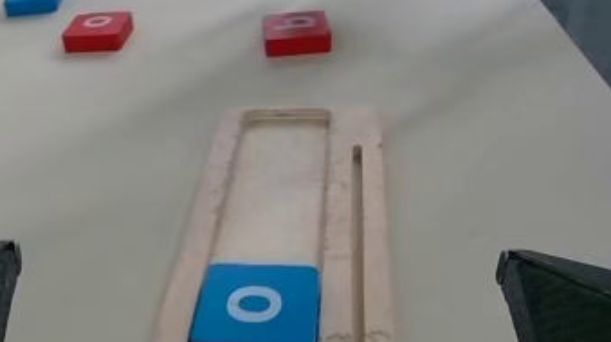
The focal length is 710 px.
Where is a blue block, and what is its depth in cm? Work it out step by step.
Pixel: (251, 306)
Edge pixels: (199, 302), (318, 309)
Apparent size = √((318 - 199)² + (309 - 302)²) = 119 px
True size ≈ 2.9 cm
Distance = focal length × true size / apparent size = 710 × 2.9 / 119 = 17.3 cm
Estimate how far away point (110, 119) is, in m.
0.280
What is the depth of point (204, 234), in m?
0.204
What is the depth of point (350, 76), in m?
0.288
